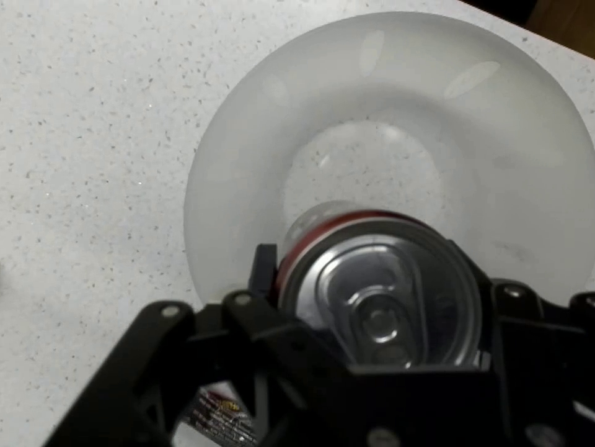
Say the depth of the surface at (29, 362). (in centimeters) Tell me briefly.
The range from the camera to the surface at (29, 362) is 33 centimeters.

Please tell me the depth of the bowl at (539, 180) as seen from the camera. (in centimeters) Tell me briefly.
In this image, the depth of the bowl at (539, 180) is roughly 28 centimeters.

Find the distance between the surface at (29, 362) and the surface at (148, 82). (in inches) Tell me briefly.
As the crow flies, the surface at (29, 362) to the surface at (148, 82) is 9 inches.

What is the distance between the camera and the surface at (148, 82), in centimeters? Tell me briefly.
Seen from the camera, the surface at (148, 82) lies at a depth of 29 centimeters.

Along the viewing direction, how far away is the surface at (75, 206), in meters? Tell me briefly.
The distance from the camera to the surface at (75, 206) is 0.31 meters.

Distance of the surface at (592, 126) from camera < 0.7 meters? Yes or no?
yes

